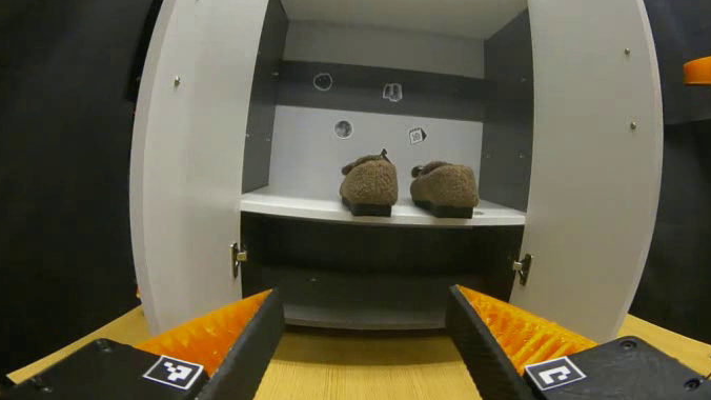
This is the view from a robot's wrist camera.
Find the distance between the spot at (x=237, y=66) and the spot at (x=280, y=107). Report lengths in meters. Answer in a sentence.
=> The 3D distance between the spot at (x=237, y=66) and the spot at (x=280, y=107) comes to 0.332 m.
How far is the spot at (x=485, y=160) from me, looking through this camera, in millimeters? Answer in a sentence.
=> The range from the camera to the spot at (x=485, y=160) is 702 mm.
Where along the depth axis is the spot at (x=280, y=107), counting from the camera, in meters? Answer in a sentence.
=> The distance between the lens and the spot at (x=280, y=107) is 0.711 m.
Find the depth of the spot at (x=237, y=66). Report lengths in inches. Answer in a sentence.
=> Relative to the camera, the spot at (x=237, y=66) sits at a depth of 15.1 in.
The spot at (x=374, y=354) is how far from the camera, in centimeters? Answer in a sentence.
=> The spot at (x=374, y=354) appears at a camera distance of 55.5 cm.
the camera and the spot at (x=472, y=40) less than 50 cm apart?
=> no
